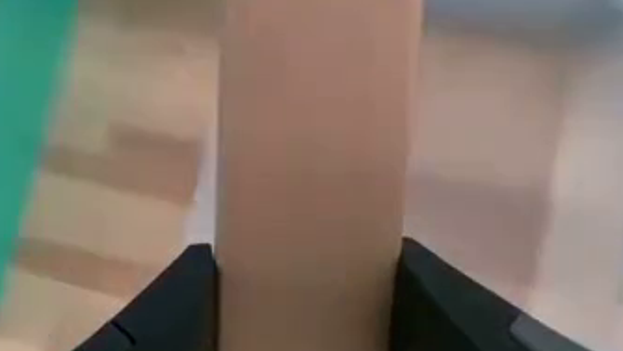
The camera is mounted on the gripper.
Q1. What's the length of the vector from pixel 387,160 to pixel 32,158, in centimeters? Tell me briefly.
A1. From pixel 387,160 to pixel 32,158 it is 21.1cm.

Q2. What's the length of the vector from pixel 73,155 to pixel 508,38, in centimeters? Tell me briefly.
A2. From pixel 73,155 to pixel 508,38 it is 19.1cm.

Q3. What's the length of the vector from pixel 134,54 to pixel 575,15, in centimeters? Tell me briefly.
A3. From pixel 134,54 to pixel 575,15 it is 17.9cm.

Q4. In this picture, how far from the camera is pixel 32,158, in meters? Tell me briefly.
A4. Pixel 32,158 is at a depth of 0.261m.

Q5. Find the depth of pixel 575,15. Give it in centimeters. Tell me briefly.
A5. Relative to the camera, pixel 575,15 sits at a depth of 23.5cm.

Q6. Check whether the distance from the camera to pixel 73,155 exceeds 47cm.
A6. nope

